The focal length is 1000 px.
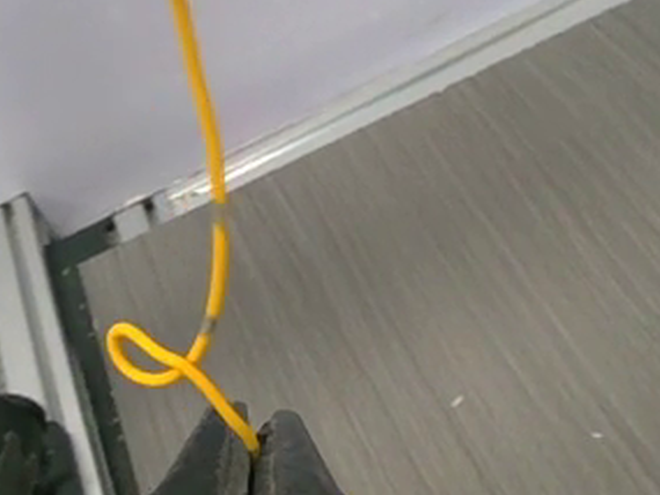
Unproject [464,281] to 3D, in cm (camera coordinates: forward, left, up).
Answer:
(54.9, -7.2, -1.9)

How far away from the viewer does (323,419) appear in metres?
0.515

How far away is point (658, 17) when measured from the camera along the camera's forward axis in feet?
2.112

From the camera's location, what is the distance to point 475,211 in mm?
581

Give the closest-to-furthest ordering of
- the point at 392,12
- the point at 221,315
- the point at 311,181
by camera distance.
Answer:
the point at 221,315 → the point at 311,181 → the point at 392,12

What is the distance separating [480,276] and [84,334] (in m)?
0.242

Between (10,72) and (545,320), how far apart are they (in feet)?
1.221

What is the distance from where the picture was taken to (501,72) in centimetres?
65.3

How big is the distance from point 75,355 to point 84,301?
0.049 metres

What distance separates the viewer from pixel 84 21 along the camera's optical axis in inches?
25.19

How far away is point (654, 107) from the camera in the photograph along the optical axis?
0.594 metres

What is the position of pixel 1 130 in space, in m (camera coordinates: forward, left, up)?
(0.669, 0.222, 0.079)

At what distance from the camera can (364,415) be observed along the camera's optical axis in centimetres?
51.0

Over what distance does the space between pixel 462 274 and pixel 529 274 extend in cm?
3.6

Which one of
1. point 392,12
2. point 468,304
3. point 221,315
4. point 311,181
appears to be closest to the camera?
point 468,304

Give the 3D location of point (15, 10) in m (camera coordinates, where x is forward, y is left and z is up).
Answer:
(0.619, 0.196, 0.147)

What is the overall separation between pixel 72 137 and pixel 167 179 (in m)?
0.081

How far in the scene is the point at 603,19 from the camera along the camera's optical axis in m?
0.659

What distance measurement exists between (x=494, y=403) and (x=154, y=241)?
255 millimetres

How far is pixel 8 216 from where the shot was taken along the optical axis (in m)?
0.698

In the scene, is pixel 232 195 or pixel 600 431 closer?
pixel 600 431

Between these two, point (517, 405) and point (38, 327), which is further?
point (38, 327)
